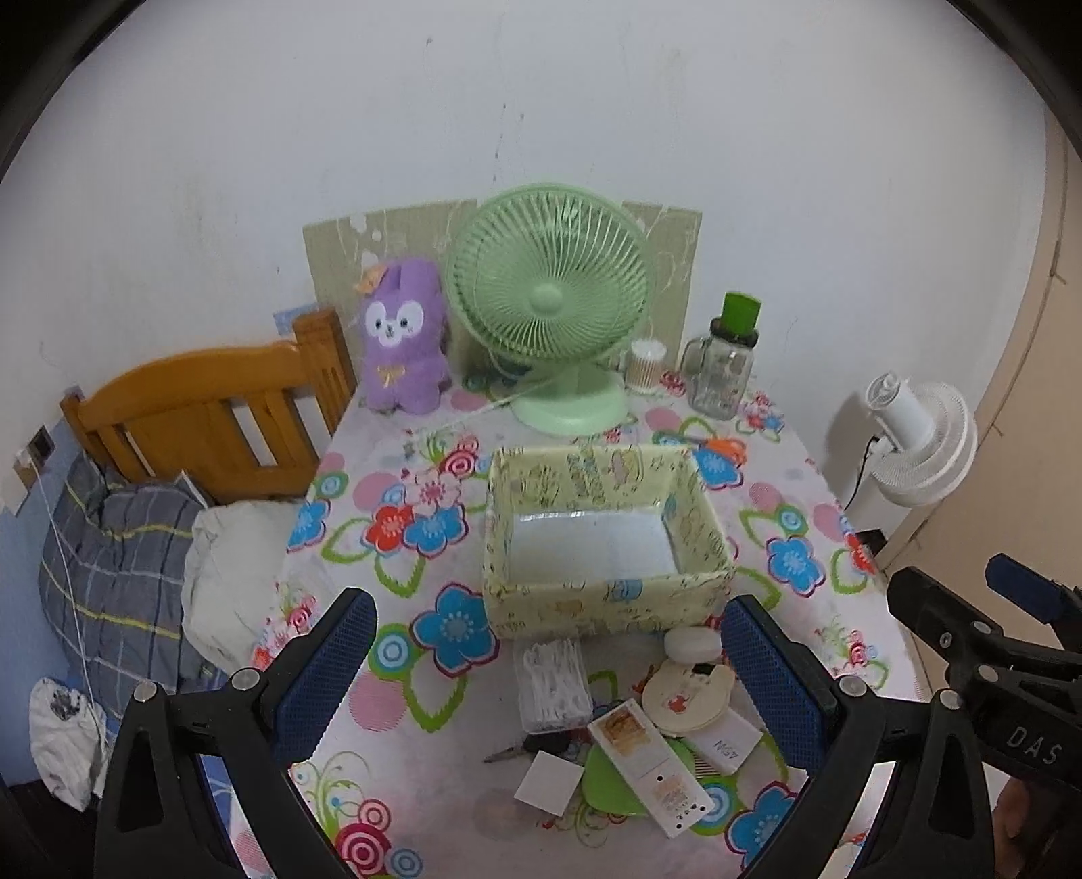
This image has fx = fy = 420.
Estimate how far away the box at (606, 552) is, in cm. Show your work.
True size ≈ 17.4 cm
Edges: (603, 446), (609, 633)
Apparent size = sqrt((609 - 603)^2 + (633 - 446)^2) = 187 px
Depth = focal length * true size / apparent size = 420 * 17.4 / 187 = 39.1 cm
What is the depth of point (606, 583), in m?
0.289
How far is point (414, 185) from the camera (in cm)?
45.2
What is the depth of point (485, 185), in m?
0.466
